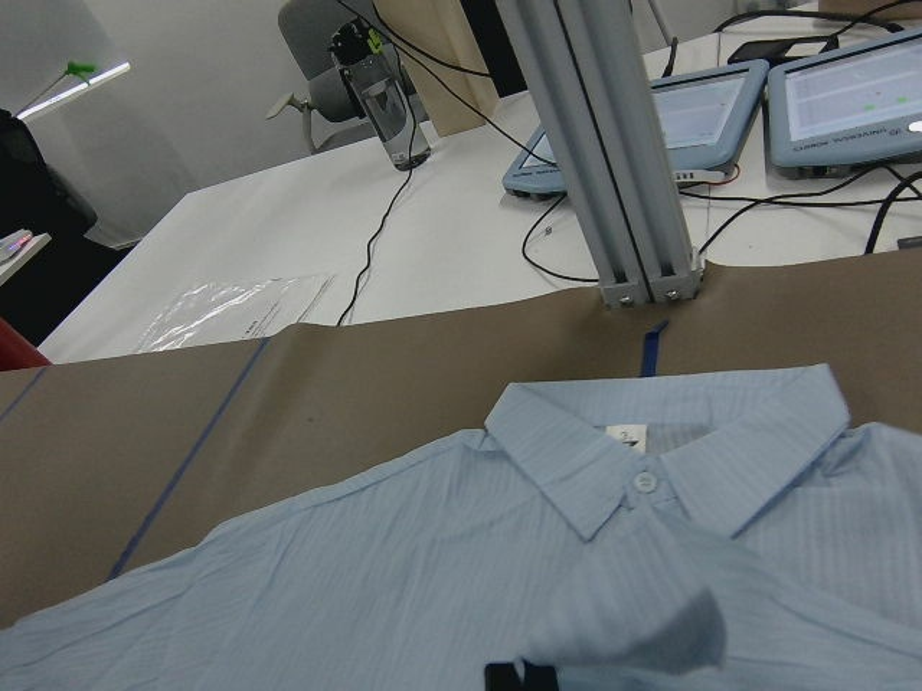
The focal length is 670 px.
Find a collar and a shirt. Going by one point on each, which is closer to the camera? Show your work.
Collar: at (772, 418), depth ≈ 37.6 cm
Shirt: at (738, 554), depth ≈ 33.0 cm
Comparison: 33.0 < 37.6
Answer: shirt
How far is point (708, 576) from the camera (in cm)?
32.9
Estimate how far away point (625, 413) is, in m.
0.42
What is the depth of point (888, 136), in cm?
62.2
